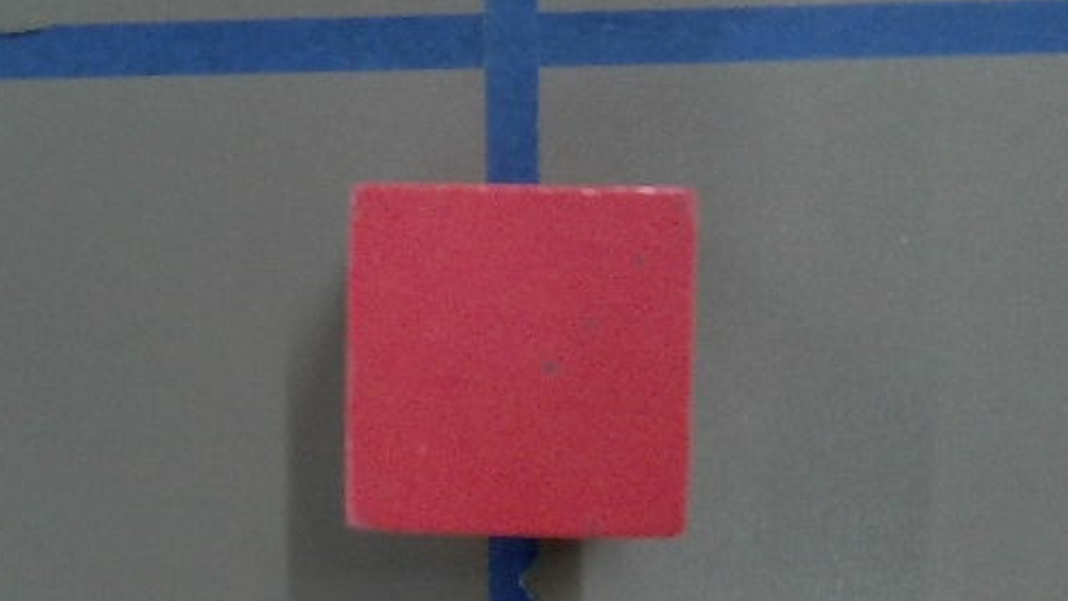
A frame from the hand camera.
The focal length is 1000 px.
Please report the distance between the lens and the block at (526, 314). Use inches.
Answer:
Maybe 5.7 in.
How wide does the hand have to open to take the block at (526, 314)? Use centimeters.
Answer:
Approximately 4.9 cm.
